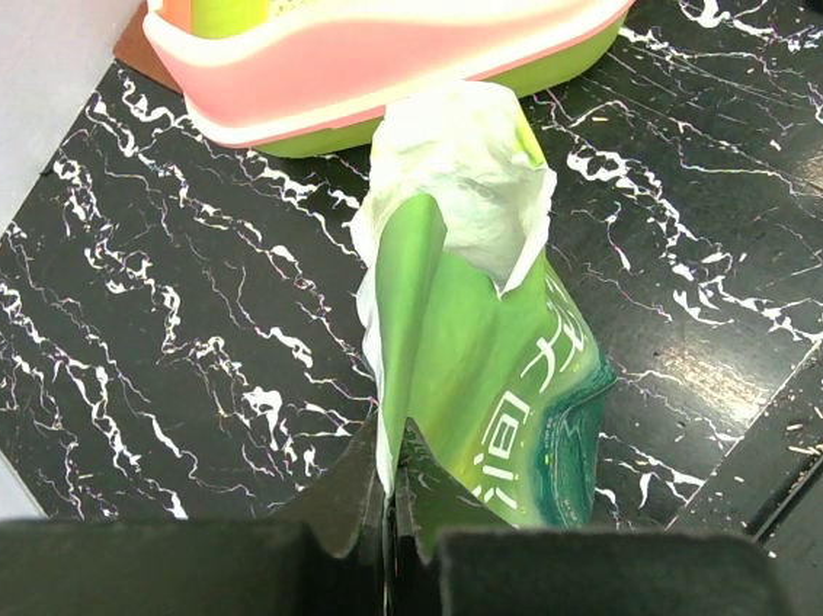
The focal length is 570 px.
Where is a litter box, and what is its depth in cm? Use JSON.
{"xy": [300, 86], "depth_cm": 38.4}
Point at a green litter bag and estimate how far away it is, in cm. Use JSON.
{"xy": [480, 349], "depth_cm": 17.1}
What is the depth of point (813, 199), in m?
0.354
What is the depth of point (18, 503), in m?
0.564
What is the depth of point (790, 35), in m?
0.373
